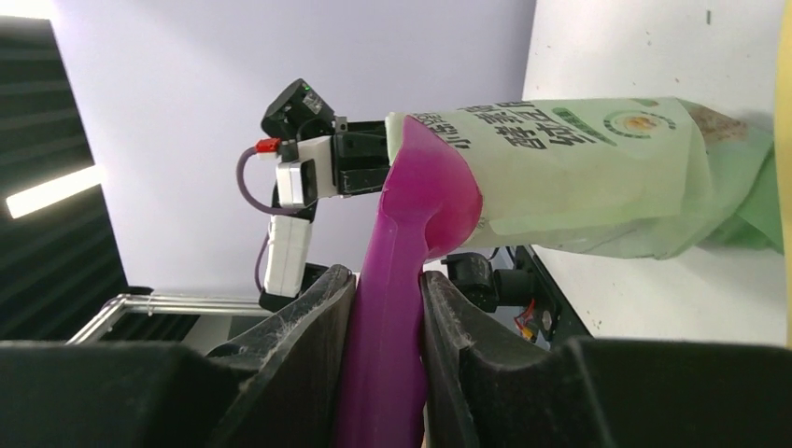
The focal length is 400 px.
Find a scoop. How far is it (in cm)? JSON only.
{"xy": [430, 200], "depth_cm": 16.1}
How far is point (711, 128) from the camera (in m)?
0.269
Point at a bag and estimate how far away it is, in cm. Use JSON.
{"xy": [615, 177], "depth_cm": 23.0}
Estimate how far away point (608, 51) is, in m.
0.479
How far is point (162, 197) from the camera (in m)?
0.916
